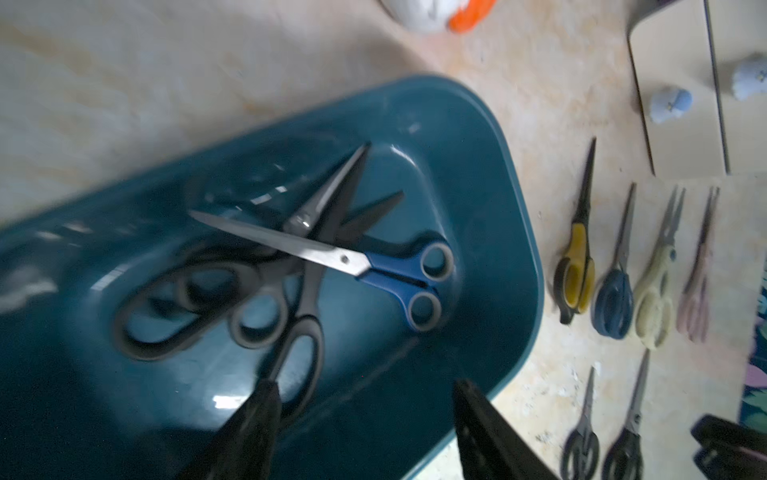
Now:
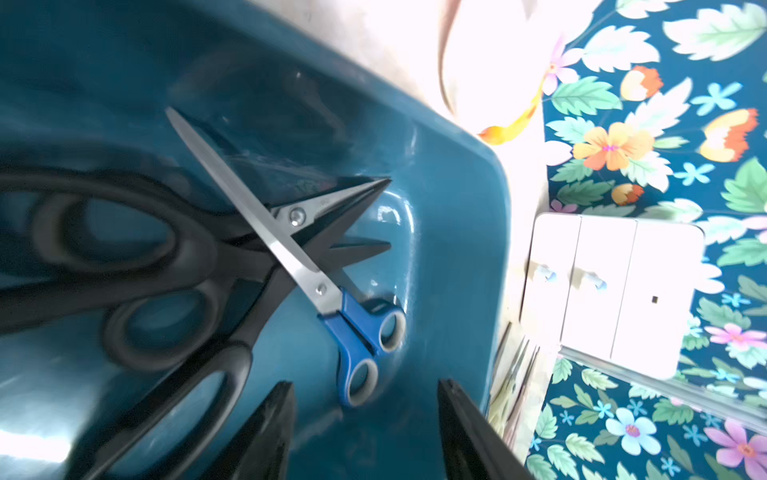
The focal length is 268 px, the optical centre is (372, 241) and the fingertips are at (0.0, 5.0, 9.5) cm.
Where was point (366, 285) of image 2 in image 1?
[396, 235]
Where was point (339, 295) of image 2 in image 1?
[363, 257]
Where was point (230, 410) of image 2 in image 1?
[324, 356]
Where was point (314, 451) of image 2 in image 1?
[402, 370]
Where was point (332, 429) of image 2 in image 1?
[414, 351]
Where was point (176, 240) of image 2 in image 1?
[234, 275]
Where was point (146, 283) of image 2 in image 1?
[230, 304]
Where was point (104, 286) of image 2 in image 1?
[215, 313]
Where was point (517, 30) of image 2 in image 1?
out of view
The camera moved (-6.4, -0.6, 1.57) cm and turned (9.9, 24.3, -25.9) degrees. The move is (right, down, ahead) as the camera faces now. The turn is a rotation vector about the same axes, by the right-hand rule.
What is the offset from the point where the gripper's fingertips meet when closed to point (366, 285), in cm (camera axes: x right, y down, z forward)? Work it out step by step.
In image 1: (396, 235)
Lens distortion: small
Corrected for the turn = (396, 235) rotated by (-9.9, -24.3, 25.9) degrees = (271, 267)
Shift in x = 271 - 366 = -95 px
Pixels from centre = 271 - 372 = -101 px
Depth = (focal length * move right - pixels from centre * move ahead) / shift = (268 * (-6.4) - (-101) * 1.57) / (-95) = (-1715.2 - (-158.57)) / (-95) = -1556.63 / (-95) = 16.4 cm
Right of the camera: about -0.4 cm
Down from the camera: about 2.5 cm
From the fingertips = (right, down, depth) - fingertips = (-0.4, 2.5, 16.4) - (0.0, 5.0, 9.5) = (-0.4, -2.5, 6.9) cm
If I closed now, would that point be between the fingertips? no
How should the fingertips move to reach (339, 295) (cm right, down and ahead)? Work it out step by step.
In image 1: (363, 257)
Lens distortion: small
Corrected for the turn = (363, 257) rotated by (-9.9, -24.3, 25.9) degrees = (223, 274)
Shift in x = 223 - 339 = -116 px
Pixels from centre = 223 - 372 = -149 px
Depth = (focal length * move right - pixels from centre * move ahead) / shift = (268 * (-6.4) - (-149) * 1.57) / (-116) = (-1715.2 - (-233.93)) / (-116) = -1481.27 / (-116) = 12.8 cm
Right of the camera: about -1.5 cm
Down from the camera: about 2.4 cm
From the fingertips = (right, down, depth) - fingertips = (-1.5, 2.4, 12.8) - (0.0, 5.0, 9.5) = (-1.5, -2.6, 3.3) cm
If I closed now, would that point be between the fingertips? no
